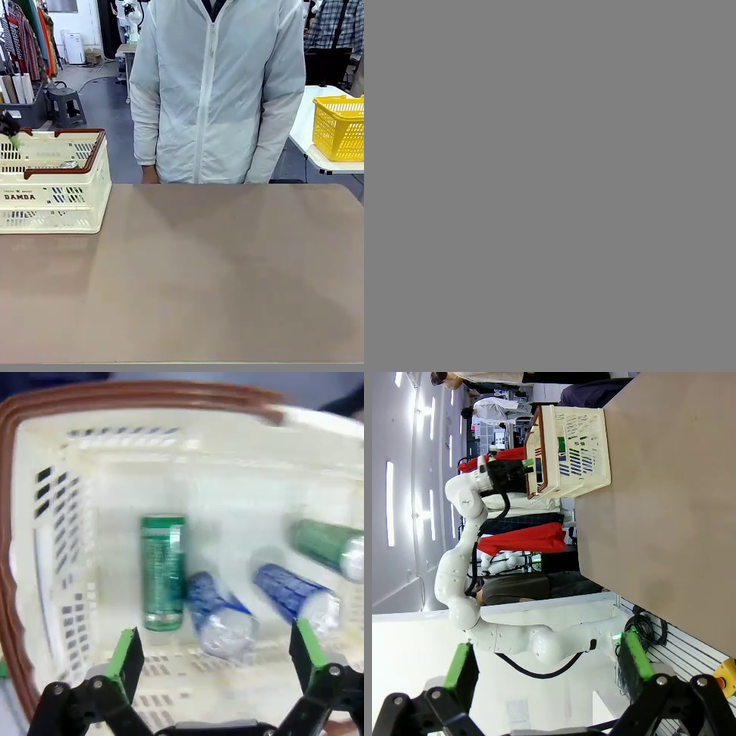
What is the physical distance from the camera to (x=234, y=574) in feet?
1.145

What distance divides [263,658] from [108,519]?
26.1cm

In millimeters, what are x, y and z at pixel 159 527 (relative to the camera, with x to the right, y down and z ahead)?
(-24, -28, 287)

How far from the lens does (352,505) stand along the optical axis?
341 mm

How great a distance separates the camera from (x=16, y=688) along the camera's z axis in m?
0.139

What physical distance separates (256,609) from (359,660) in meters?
0.159

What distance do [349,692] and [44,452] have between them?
8.51 inches

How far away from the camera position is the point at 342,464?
238 millimetres

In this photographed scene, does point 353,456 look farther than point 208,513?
No

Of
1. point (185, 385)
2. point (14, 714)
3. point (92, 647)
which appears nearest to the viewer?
point (185, 385)

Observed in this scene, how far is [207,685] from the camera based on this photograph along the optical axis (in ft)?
0.902

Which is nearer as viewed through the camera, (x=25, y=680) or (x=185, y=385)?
(x=185, y=385)

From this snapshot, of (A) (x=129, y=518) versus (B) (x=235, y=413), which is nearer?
(B) (x=235, y=413)

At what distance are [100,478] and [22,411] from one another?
201 millimetres

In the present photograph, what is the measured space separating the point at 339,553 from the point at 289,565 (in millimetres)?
127

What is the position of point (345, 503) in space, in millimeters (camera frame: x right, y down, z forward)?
(234, -74, 341)

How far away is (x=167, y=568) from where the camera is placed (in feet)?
0.959

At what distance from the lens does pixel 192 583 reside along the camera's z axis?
31.9 cm

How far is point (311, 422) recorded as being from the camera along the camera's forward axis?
129 millimetres

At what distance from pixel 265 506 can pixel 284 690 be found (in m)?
0.222

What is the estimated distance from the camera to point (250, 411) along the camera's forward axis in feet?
0.399

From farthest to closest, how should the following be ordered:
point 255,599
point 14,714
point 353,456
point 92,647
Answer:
1. point 14,714
2. point 255,599
3. point 92,647
4. point 353,456

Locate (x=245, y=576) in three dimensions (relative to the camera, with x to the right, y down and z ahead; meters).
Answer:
(0.082, 0.029, 0.351)
